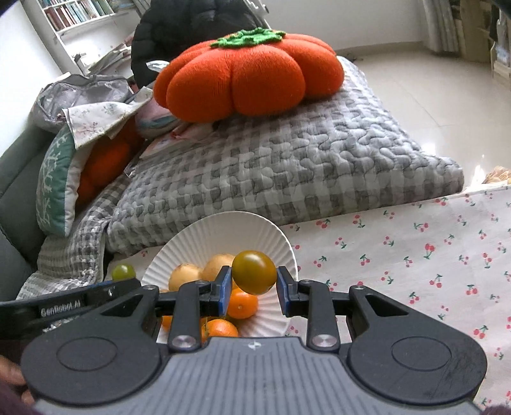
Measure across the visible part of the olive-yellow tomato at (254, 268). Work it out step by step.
True size ≈ 2.6 cm
Endpoints: (254, 251), (254, 295)
Apparent size = 295 − 251 = 44 px
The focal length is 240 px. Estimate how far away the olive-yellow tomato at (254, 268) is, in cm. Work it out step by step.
Depth = focal length × true size ÷ apparent size = 240 × 2.6 ÷ 44 = 14.2 cm
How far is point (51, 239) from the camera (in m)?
0.58
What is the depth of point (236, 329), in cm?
20.1
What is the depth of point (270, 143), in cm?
31.2
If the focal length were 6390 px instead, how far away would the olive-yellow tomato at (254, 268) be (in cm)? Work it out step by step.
Depth = focal length × true size ÷ apparent size = 6390 × 2.6 ÷ 44 = 377.6 cm
